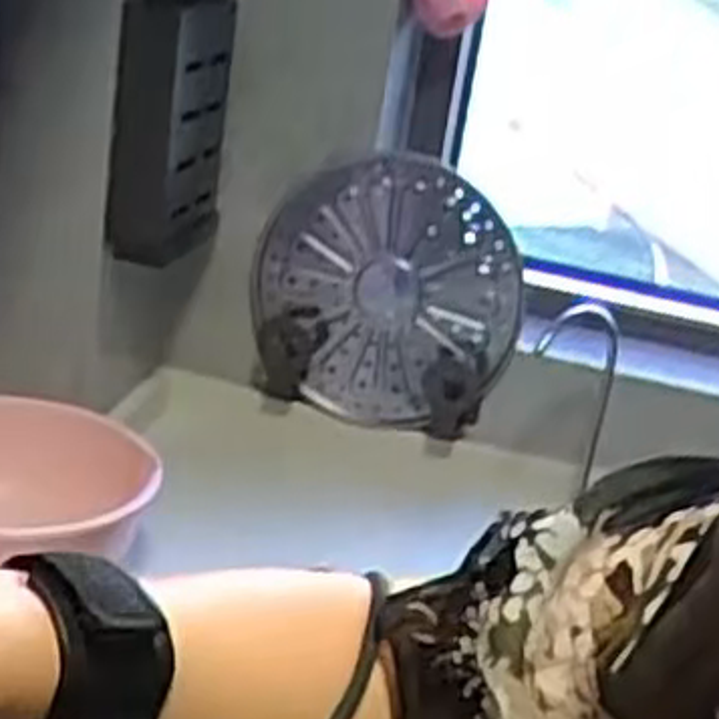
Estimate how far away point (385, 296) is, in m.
1.255
